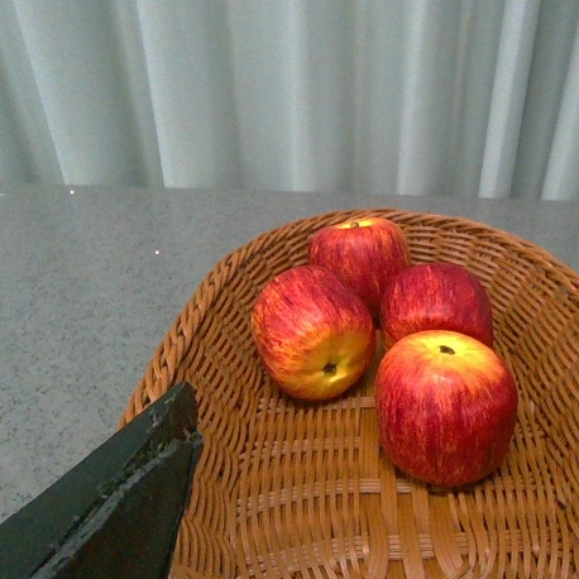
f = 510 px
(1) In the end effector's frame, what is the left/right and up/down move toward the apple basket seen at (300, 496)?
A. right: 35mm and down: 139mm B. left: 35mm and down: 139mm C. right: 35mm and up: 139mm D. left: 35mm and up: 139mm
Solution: B
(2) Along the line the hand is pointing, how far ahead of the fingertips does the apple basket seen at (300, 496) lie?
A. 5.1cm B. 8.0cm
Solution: B
